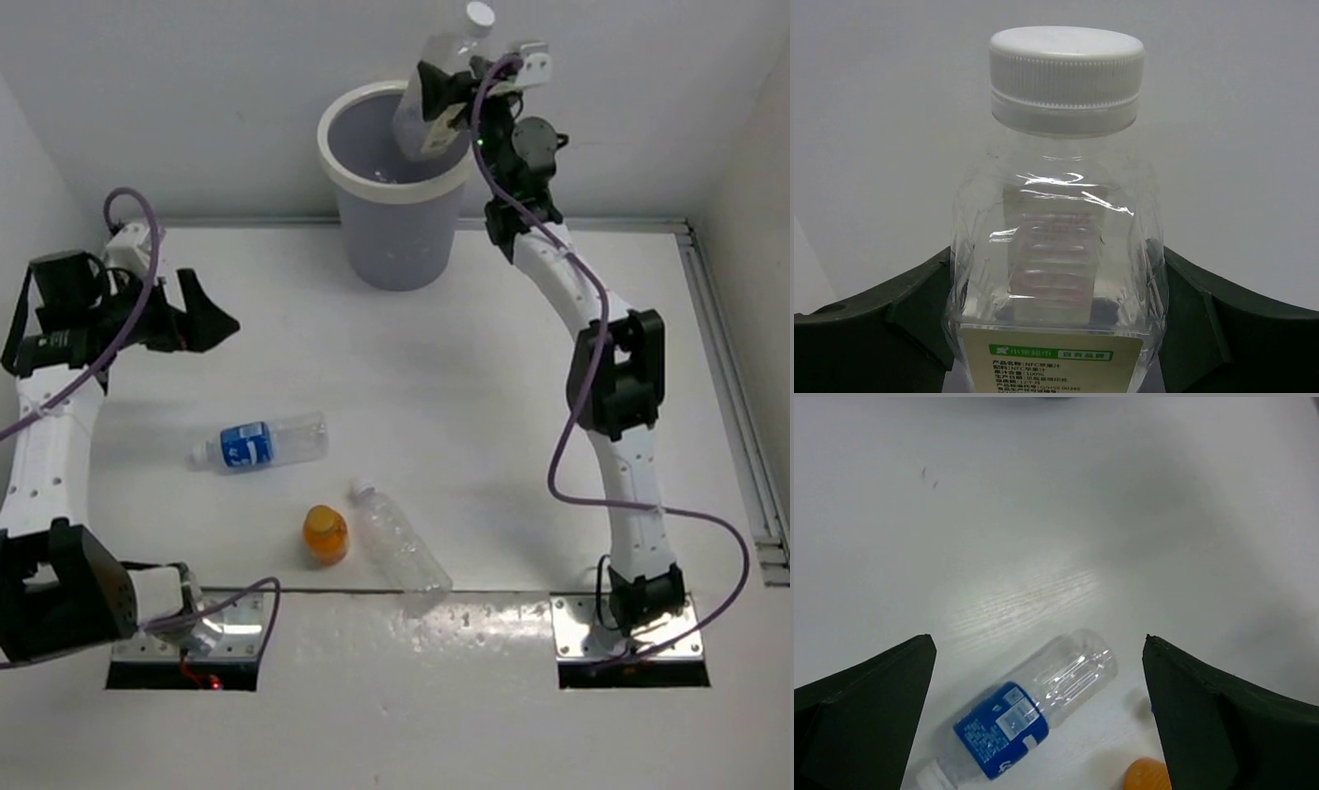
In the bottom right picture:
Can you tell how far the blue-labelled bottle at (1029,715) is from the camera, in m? Approximately 0.320m
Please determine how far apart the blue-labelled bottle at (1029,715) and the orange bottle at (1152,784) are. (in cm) Approximately 16.0cm
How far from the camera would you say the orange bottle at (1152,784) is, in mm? Approximately 373mm
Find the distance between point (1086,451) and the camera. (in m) Approximately 0.473m
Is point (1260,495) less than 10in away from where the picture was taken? No
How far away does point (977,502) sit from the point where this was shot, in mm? Approximately 402mm
